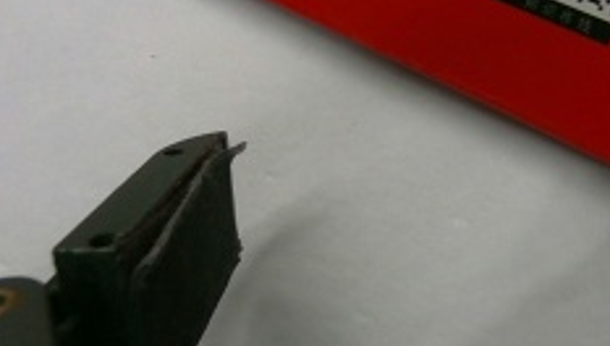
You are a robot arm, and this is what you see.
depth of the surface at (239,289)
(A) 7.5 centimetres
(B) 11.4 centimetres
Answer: (B)
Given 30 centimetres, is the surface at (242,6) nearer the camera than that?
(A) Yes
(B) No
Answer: (A)
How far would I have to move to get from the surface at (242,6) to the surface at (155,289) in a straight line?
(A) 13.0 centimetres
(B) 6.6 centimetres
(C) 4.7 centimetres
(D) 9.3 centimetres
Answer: (D)
